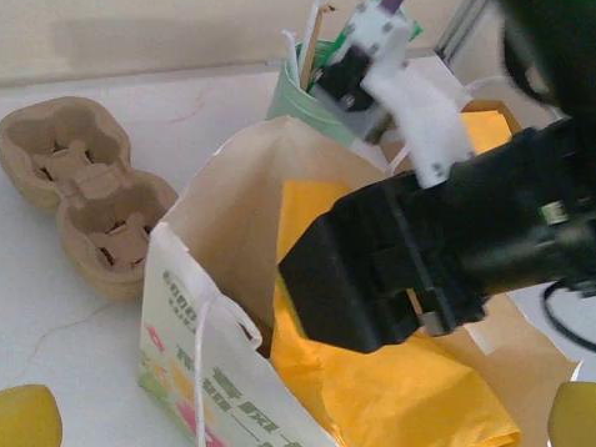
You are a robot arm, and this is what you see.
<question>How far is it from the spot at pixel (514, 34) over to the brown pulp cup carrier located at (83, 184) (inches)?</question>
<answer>roughly 15.4in</answer>
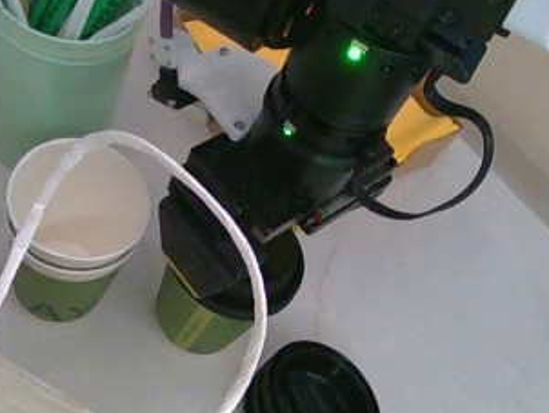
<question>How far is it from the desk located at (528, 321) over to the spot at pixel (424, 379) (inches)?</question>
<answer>roughly 5.2in</answer>
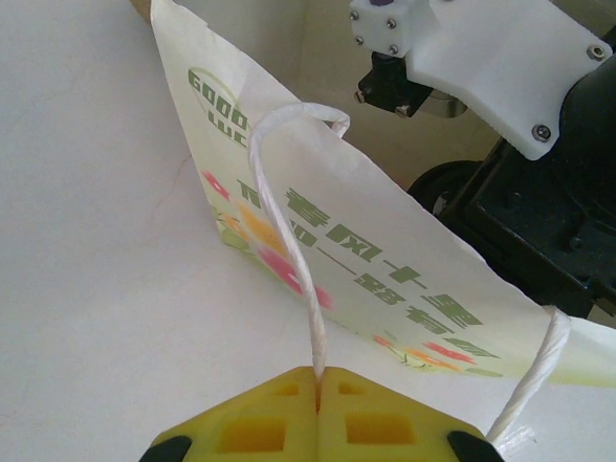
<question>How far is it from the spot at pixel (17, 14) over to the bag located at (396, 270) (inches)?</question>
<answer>roughly 19.0in</answer>
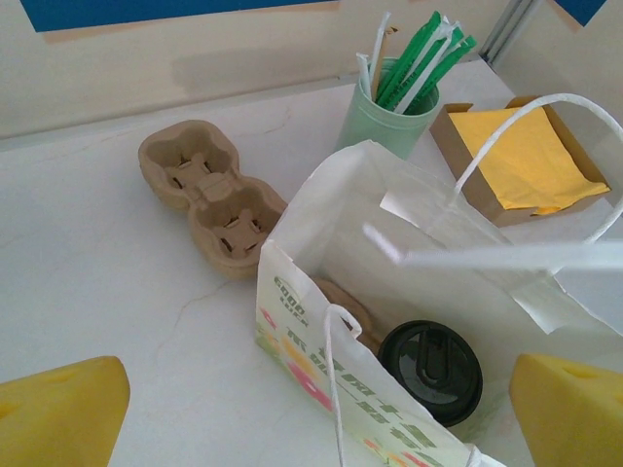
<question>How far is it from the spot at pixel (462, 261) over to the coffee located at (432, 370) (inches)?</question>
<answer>roughly 3.8in</answer>
